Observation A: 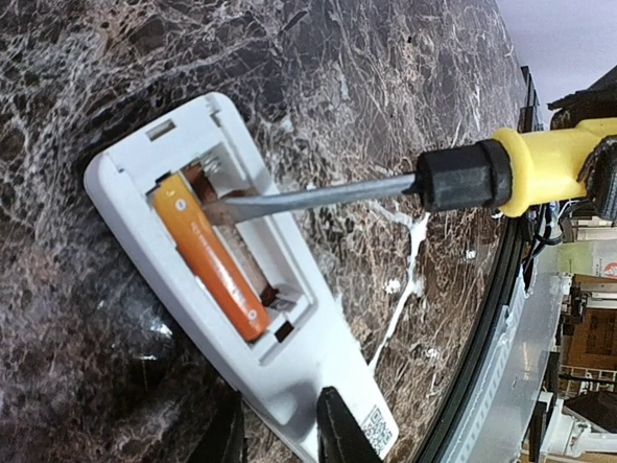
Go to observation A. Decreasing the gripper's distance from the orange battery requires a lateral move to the left.
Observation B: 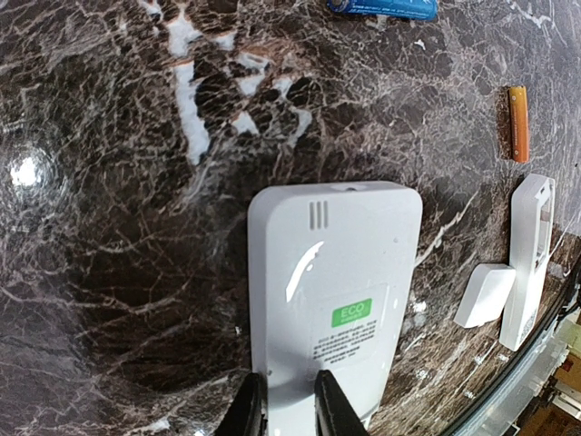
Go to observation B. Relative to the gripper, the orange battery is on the right.
